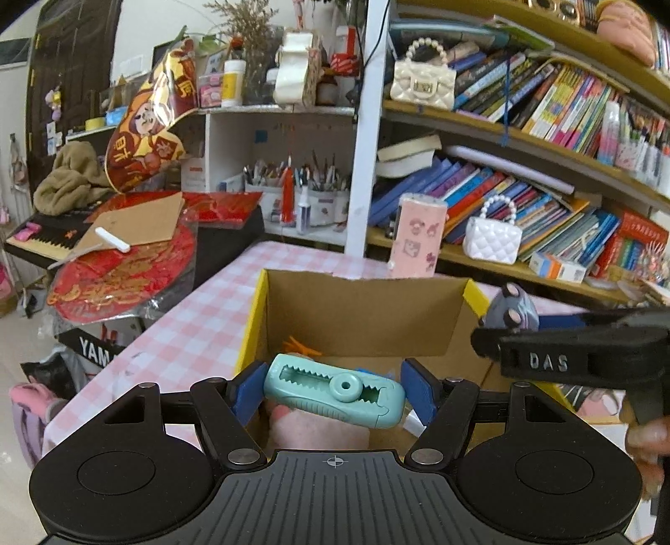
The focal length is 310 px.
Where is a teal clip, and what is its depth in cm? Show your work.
Location: (335, 390)
Edges: (266, 376), (403, 408)
Size in the image = sqrt((403 - 266)^2 + (408 - 376)^2) = 141 px
Actual size: about 6.0 cm
Distance = focal length * actual size / size in the image = 310 * 6.0 / 141 = 13.2 cm
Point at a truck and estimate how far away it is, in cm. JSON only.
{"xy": [513, 312], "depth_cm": 18.4}
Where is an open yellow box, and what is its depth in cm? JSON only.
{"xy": [251, 327], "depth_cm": 23.2}
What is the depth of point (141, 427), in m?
0.063
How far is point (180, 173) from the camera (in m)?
0.831
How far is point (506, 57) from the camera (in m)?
0.439
